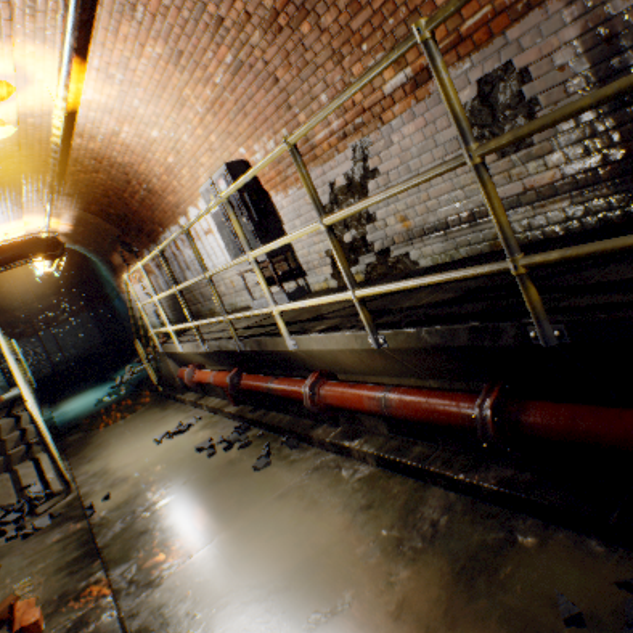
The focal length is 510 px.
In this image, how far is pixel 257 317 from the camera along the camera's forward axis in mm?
6606

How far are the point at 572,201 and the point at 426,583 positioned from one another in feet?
7.67

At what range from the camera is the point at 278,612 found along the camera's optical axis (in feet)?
9.31

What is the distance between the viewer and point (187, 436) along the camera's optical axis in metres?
6.85

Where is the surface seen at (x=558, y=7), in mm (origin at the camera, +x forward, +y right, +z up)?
(2557, 1366, 1751)

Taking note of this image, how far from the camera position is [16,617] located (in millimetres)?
3711

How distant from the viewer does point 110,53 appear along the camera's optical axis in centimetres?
597

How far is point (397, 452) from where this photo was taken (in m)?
3.51

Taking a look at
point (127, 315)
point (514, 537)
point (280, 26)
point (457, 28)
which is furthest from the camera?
point (127, 315)

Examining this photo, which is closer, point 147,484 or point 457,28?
point 457,28

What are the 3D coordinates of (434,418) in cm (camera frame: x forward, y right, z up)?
(296, 69, -57)

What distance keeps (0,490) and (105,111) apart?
4.95 meters

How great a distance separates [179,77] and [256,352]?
11.3ft

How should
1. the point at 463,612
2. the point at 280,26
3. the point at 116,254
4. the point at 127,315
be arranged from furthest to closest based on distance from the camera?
the point at 127,315 → the point at 116,254 → the point at 280,26 → the point at 463,612

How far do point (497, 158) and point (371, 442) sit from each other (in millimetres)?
2219

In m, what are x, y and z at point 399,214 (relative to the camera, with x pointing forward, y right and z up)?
(4.58, 0.77, 0.95)

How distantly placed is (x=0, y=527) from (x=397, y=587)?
4.78 m

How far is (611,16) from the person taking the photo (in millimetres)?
2364

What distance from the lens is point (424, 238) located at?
444 centimetres

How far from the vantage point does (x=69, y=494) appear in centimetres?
630

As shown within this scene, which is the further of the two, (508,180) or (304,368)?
(304,368)

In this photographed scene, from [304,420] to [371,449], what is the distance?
4.36 feet

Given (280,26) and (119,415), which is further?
(119,415)
